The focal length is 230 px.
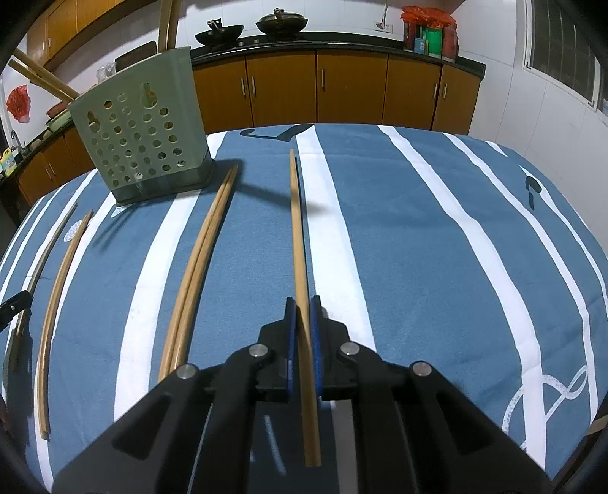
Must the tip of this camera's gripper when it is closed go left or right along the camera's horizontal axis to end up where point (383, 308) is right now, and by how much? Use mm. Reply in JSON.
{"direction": "right", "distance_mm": 46}

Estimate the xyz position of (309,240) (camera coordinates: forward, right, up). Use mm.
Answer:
(165, 5, 5)

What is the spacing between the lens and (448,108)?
113.2cm

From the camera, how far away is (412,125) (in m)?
1.262

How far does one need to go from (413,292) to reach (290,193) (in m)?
0.130

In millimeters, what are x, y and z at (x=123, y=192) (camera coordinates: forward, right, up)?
(199, -200, 62)

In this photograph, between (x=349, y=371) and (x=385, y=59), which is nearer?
(x=349, y=371)

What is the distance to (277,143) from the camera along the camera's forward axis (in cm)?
27.2

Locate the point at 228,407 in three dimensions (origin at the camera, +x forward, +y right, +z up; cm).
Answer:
(4.9, -1.9, -4.2)

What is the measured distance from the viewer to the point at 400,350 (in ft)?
0.365

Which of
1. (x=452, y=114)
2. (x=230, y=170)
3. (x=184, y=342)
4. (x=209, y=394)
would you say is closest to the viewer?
(x=209, y=394)

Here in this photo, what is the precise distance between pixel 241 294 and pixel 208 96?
4.413 ft

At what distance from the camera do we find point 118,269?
151 millimetres

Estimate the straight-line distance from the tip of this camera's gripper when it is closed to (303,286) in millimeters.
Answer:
15

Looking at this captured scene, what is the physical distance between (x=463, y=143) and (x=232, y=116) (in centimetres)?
123.8

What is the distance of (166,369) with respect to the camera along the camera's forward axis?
10.0 cm

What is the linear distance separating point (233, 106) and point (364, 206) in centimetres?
127.8

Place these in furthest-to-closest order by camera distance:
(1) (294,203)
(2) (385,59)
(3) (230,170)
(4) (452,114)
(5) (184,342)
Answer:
(4) (452,114) > (2) (385,59) > (3) (230,170) > (1) (294,203) > (5) (184,342)

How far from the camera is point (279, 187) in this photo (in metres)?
0.209

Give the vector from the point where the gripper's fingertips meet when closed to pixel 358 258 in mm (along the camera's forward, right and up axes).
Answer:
(24, 36, 29)

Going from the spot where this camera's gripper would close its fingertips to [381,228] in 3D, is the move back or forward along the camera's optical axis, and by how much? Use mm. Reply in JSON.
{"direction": "forward", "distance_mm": 43}

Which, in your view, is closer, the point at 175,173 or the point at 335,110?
the point at 175,173

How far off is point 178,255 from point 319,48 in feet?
4.254

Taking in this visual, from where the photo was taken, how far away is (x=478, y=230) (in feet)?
0.554

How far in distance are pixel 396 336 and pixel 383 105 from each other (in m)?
1.454

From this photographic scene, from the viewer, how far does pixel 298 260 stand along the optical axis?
0.484 ft
